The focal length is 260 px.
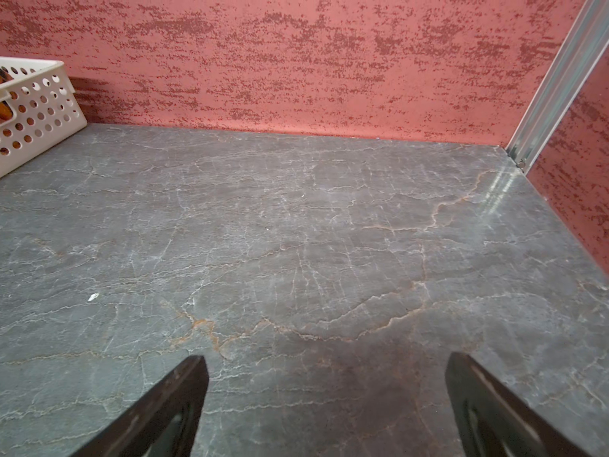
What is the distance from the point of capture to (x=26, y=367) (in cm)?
19.0

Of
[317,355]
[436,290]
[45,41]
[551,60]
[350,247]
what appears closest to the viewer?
[317,355]

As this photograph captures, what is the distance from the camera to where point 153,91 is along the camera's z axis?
0.432 metres

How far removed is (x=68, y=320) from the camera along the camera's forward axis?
212mm

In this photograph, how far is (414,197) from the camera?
11.76 inches

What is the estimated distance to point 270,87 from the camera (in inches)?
15.87

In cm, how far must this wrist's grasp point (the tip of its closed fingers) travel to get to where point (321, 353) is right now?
9.7

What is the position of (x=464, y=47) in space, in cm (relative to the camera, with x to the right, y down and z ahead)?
(22.1, -23.3, 33.4)

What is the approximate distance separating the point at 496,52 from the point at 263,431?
1.576 feet

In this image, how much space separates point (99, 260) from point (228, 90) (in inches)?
11.48

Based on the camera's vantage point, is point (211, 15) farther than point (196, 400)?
Yes

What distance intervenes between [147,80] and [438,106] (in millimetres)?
462

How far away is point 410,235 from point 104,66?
50.4 centimetres

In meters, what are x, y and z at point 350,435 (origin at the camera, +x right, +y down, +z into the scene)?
(0.028, 0.116, 0.153)

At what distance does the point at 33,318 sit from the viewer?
0.704ft

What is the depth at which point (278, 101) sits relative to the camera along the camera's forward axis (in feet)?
1.366

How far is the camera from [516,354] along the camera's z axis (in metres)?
0.177

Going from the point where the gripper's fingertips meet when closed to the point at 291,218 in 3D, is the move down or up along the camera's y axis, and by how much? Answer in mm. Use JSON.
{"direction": "up", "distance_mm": 61}

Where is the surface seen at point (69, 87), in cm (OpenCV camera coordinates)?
(-34.2, -19.2, 39.9)

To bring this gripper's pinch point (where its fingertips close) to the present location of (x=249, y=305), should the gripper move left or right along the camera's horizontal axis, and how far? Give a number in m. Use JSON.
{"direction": "left", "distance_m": 0.052}

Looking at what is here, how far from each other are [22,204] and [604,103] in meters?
0.681

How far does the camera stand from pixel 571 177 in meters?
0.320

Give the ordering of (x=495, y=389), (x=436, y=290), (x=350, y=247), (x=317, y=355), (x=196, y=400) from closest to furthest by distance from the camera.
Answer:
(x=495, y=389), (x=196, y=400), (x=317, y=355), (x=436, y=290), (x=350, y=247)

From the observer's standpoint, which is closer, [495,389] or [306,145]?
[495,389]

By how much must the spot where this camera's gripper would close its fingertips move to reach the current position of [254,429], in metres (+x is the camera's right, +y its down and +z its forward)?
(-0.038, 0.064, 0.063)

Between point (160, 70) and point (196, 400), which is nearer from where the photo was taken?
point (196, 400)

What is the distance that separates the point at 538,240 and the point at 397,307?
17.8cm
